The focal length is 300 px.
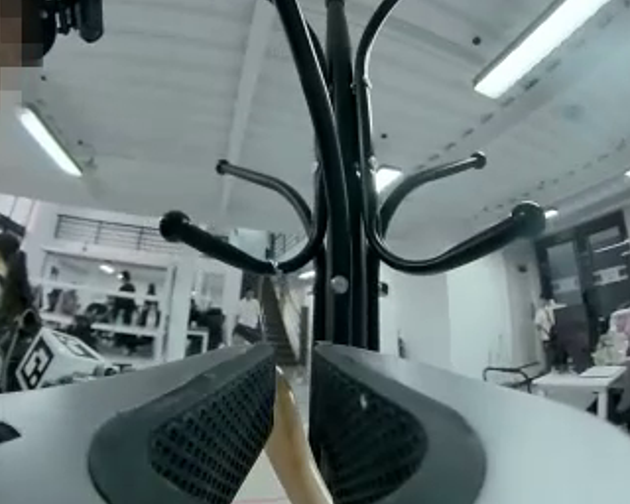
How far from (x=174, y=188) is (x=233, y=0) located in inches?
118.27

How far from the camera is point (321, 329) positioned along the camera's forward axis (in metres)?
0.23

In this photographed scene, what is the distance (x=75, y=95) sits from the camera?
6.038 feet

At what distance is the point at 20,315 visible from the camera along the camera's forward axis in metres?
1.14

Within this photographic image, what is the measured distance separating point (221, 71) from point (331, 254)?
2124 millimetres

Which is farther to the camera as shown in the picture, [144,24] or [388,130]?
[388,130]

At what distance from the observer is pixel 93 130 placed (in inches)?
93.03

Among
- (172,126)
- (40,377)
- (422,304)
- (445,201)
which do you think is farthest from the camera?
(422,304)

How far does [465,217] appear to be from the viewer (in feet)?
15.20

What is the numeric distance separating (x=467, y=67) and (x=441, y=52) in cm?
26.2

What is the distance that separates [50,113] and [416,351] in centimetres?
563.8

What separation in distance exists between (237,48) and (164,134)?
1.38 metres

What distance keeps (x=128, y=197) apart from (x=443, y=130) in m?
4.45

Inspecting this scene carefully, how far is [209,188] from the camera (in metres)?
3.77

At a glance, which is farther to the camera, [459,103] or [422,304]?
[422,304]

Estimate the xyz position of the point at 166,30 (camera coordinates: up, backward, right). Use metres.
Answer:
(1.355, -1.391, -0.918)

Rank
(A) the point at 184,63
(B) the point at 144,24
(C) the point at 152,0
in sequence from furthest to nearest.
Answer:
(A) the point at 184,63 → (B) the point at 144,24 → (C) the point at 152,0

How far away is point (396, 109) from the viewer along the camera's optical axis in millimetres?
2171

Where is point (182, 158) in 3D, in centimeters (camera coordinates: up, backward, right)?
(102.0, -300.6, -148.7)

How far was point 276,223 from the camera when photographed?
4499 millimetres

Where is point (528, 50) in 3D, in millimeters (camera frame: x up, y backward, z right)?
(948, -1106, 1096)

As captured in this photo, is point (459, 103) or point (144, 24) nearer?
point (144, 24)

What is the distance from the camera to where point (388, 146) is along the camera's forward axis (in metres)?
2.71
